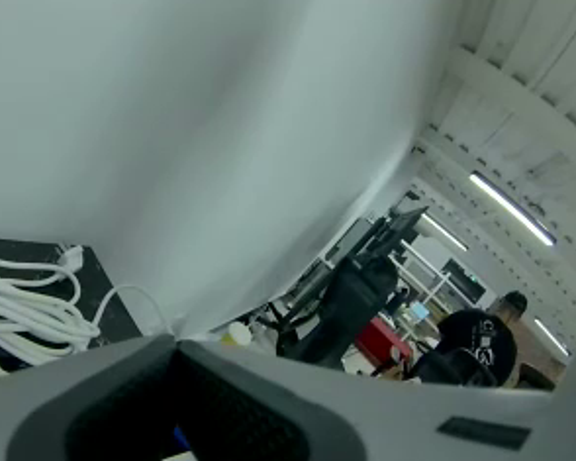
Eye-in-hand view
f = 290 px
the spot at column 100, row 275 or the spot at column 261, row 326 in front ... spot at column 100, row 275
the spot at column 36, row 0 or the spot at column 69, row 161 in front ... spot at column 36, row 0
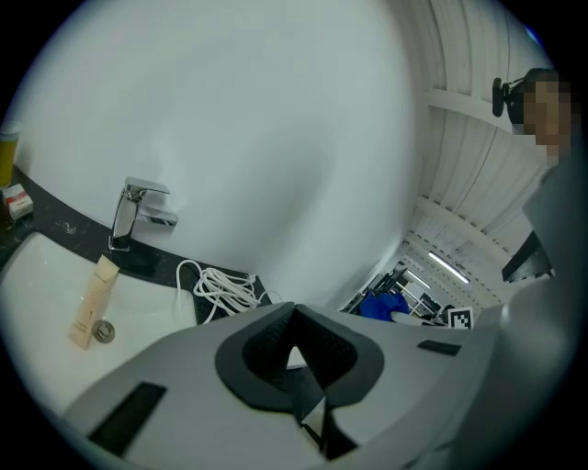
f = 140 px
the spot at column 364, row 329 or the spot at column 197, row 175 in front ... spot at column 364, row 329
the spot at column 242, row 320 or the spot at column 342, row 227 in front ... spot at column 242, row 320
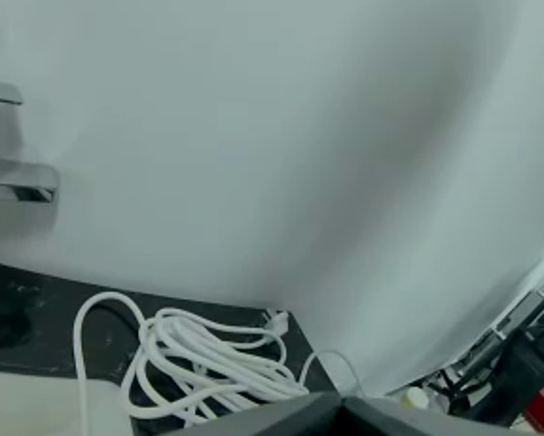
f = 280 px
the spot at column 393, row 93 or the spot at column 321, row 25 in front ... spot at column 321, row 25
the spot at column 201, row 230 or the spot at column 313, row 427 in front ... spot at column 313, row 427
